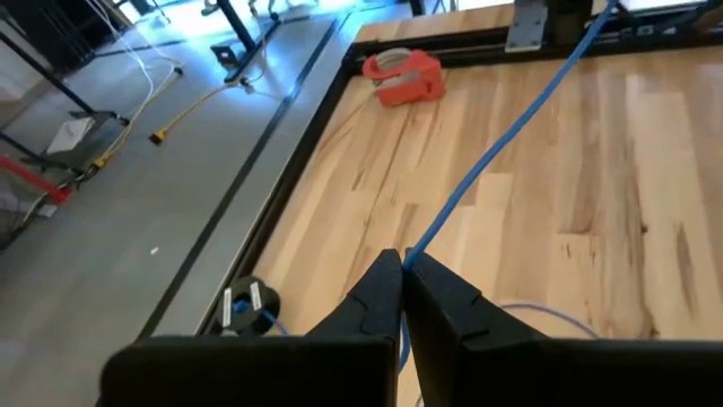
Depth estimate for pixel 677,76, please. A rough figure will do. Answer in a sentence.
The camera sees pixel 677,76 at a depth of 0.5 m.
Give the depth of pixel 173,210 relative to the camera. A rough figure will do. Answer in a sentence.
The estimated depth of pixel 173,210 from the camera is 2.1 m.
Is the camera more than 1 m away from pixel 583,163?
nope
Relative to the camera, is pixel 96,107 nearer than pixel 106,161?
nope
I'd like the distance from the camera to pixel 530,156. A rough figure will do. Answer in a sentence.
The camera's distance to pixel 530,156 comes out to 0.5 m.
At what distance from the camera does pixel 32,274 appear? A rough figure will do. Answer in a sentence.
The camera is separated from pixel 32,274 by 2.2 m.
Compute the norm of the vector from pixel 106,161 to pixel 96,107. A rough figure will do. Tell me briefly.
Straight-line distance, pixel 106,161 to pixel 96,107: 1.0 m.
